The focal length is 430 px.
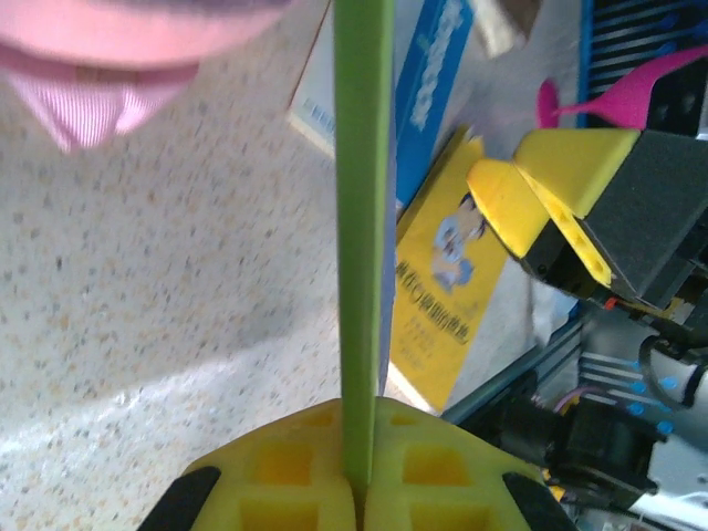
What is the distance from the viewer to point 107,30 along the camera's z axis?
0.136 m

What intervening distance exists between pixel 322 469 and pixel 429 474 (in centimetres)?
1.9

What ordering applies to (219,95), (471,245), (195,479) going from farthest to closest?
(471,245)
(219,95)
(195,479)

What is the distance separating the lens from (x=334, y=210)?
28.4 centimetres

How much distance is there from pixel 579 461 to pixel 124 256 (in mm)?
420

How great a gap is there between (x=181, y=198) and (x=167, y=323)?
61mm

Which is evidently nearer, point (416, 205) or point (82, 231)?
point (82, 231)

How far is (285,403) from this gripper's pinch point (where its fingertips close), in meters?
0.186

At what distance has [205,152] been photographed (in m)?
0.215

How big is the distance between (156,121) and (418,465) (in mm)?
191

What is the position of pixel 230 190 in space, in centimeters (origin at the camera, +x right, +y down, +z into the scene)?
(-6.5, -3.9, 22.7)

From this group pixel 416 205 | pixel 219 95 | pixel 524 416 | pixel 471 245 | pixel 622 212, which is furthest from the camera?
pixel 524 416

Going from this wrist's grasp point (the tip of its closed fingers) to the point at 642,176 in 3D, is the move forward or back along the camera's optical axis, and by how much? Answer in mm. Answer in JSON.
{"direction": "forward", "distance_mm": 51}

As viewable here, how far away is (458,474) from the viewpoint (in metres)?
0.066

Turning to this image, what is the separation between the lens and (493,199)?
0.255 meters

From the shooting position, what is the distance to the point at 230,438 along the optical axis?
0.784 feet

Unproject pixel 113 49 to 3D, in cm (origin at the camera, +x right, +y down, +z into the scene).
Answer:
(-8.2, -7.4, 14.5)

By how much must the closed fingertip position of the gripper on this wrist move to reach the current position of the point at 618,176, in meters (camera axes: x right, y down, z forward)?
(0.089, -0.064, 0.052)

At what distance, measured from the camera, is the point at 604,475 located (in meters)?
0.381

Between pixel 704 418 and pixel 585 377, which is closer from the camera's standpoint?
pixel 704 418

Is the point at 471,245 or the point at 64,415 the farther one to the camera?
the point at 471,245

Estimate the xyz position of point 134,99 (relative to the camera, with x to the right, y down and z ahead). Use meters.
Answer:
(-0.087, -0.066, 0.169)

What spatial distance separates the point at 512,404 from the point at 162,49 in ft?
1.557

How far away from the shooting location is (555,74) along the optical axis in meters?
0.544

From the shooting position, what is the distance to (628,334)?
0.675m

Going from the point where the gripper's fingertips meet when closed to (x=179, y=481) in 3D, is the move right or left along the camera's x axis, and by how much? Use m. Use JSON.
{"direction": "left", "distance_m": 0.026}

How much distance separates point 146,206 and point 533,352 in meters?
0.523
